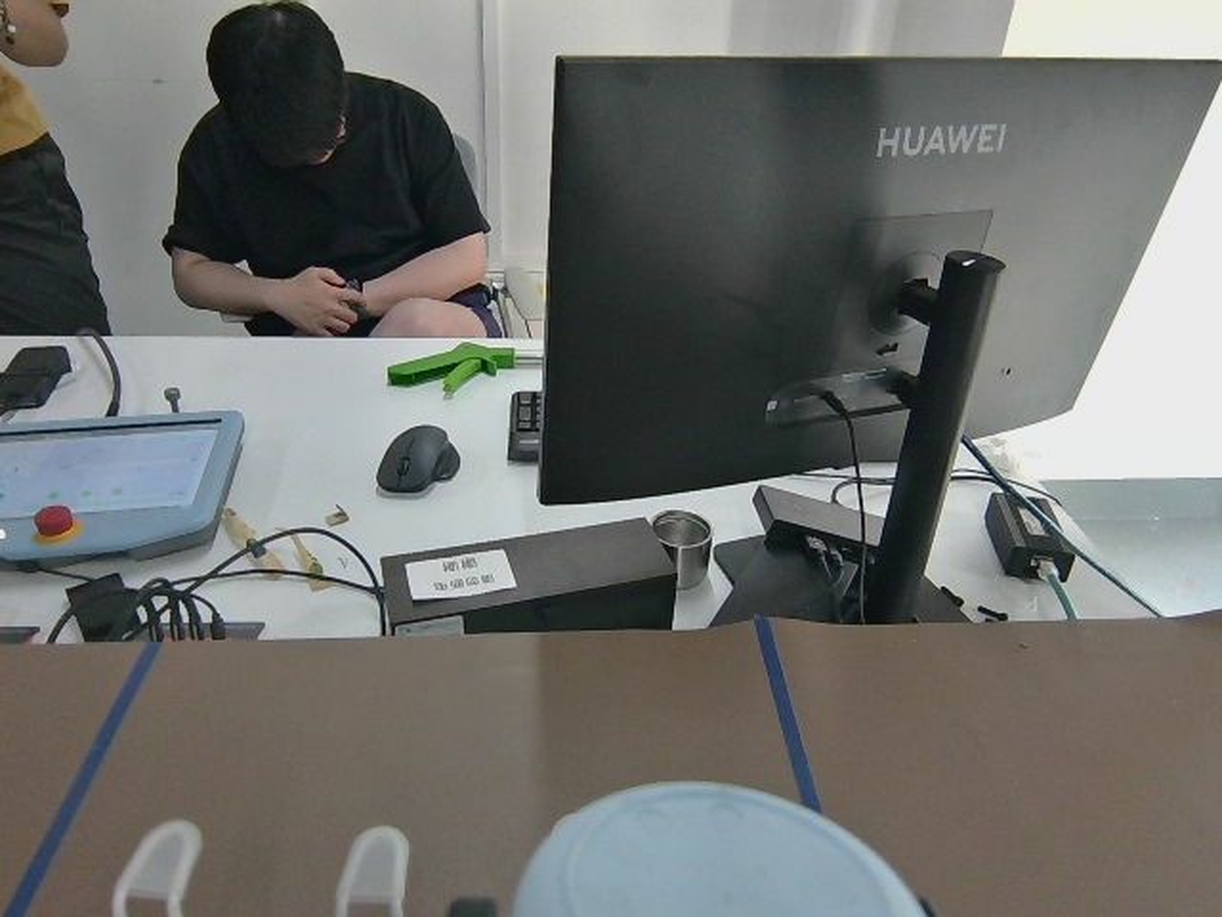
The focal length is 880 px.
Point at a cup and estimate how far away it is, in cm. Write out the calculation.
Location: (680, 530)
Edge pixels: (675, 511), (703, 580)
Size in pixels = √((703 - 675)² + (580 - 511)²) = 74 px
Real size ≈ 6.7 cm
Distance = focal length × real size / size in pixels = 880 × 6.7 / 74 = 79.7 cm
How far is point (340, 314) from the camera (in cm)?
145.1
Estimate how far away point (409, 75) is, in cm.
215.4
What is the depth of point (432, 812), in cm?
47.3
